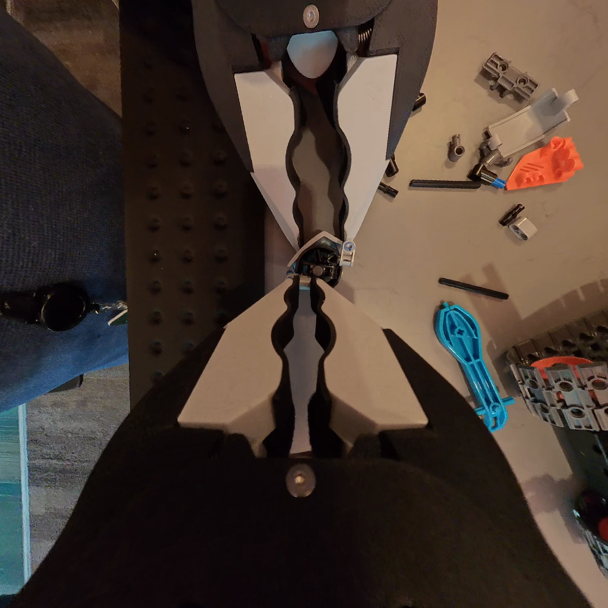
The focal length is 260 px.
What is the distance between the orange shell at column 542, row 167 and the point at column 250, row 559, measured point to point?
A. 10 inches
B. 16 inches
A

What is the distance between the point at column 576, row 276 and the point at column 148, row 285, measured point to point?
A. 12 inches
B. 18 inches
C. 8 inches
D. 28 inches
A

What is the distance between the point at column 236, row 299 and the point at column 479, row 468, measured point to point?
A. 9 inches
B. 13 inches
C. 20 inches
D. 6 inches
D

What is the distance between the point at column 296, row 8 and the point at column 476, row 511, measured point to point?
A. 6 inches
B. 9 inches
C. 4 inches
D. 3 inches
A

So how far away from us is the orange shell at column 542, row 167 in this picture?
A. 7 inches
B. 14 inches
A

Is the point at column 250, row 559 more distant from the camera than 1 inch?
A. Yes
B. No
A

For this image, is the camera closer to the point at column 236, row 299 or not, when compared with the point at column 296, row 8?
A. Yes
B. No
B

